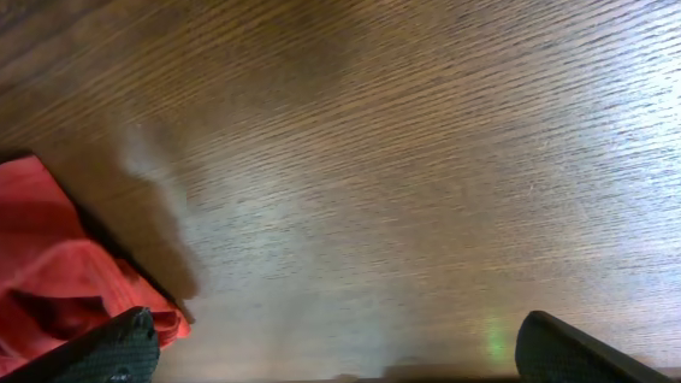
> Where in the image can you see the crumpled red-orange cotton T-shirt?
(40, 272)
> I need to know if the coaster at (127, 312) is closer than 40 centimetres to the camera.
Can't see any coaster.
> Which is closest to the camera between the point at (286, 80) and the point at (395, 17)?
The point at (395, 17).
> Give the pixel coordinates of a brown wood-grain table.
(437, 151)
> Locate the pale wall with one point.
No pale wall visible.
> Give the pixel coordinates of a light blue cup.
Not in this picture.
